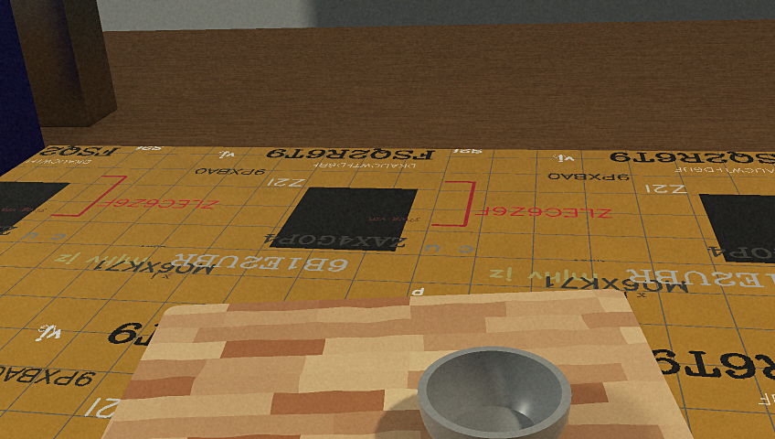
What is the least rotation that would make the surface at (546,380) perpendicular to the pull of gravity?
83 degrees

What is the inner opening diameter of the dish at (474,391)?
2.6 inches

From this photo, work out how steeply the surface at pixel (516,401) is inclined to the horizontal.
51 degrees

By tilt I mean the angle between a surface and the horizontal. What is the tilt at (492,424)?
0 degrees

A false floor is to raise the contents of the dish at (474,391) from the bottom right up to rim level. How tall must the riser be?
1.1 inches

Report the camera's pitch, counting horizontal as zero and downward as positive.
25 degrees

